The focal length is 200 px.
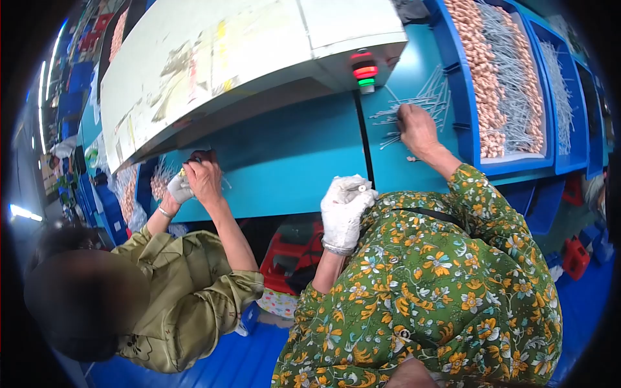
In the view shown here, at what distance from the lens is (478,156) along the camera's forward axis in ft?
0.930

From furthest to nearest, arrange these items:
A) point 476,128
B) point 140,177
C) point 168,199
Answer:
1. point 140,177
2. point 168,199
3. point 476,128

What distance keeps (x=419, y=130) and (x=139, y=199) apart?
949 millimetres

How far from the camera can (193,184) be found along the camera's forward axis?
39.1 cm

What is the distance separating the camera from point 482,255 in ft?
0.590

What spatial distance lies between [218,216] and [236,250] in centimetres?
9.0

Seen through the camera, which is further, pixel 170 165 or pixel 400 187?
pixel 170 165

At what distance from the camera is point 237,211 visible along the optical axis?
1.868 ft

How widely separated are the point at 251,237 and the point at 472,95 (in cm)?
92.7

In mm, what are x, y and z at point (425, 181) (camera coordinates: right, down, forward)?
(258, -39, 430)

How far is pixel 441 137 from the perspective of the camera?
38.2cm

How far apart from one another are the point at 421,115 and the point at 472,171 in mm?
142

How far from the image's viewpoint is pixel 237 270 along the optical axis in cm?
43.3

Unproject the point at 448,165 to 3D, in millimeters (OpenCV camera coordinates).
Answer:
(234, -57, 298)

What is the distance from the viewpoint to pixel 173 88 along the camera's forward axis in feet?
0.599

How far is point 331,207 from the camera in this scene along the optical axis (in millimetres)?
310

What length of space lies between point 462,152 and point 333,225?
0.363 m

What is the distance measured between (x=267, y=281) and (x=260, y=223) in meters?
0.447

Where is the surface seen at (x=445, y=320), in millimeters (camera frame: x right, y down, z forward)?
(122, 118, 135)

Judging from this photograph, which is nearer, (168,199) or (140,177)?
(168,199)

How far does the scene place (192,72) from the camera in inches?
6.73

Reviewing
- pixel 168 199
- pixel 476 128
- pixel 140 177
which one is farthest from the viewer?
pixel 140 177

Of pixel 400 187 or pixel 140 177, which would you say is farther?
pixel 140 177
